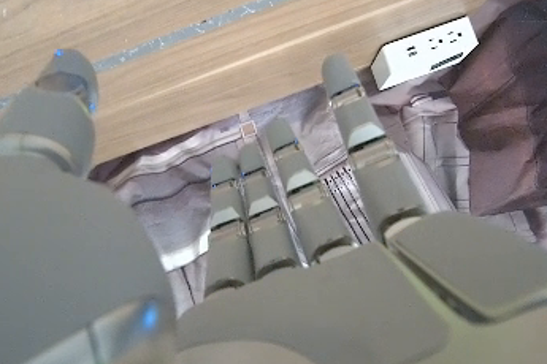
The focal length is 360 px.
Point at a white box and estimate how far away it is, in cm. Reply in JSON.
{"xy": [427, 51], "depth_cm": 53.8}
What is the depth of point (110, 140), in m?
0.56
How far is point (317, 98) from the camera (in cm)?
62.3
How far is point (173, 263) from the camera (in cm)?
61.2
